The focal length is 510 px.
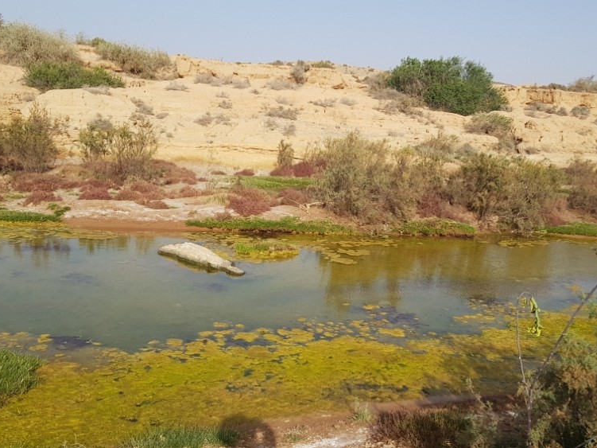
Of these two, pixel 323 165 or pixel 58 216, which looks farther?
pixel 323 165

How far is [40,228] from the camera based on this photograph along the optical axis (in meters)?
19.9

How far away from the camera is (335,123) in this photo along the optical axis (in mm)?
40525

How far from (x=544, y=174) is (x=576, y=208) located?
159 inches

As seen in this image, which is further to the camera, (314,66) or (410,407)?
(314,66)

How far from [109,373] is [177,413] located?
6.30ft

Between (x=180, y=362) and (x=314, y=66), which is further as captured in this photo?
(x=314, y=66)

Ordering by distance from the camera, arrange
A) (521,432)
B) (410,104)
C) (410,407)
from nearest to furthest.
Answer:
(521,432), (410,407), (410,104)

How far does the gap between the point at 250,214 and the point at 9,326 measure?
1216 cm

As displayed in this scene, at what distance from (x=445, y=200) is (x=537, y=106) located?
36.8 meters

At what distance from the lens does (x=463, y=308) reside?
538 inches

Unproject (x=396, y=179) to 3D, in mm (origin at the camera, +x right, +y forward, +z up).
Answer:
(4619, 23905, 2101)

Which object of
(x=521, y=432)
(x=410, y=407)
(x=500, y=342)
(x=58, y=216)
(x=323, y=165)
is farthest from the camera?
(x=323, y=165)

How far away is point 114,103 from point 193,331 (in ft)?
101

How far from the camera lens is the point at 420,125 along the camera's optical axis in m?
41.8

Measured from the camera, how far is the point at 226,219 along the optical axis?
21807mm

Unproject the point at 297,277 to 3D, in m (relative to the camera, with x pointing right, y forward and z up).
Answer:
(-0.02, 15.71, -1.63)

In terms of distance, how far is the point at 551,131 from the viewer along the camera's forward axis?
4374 cm

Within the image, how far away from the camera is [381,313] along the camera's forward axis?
13.1 meters

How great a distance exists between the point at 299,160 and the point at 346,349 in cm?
2502

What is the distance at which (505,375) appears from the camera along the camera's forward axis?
9.86 m

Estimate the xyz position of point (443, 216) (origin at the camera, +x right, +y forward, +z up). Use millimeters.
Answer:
(6814, 23746, 376)

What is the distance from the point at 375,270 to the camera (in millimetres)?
16906
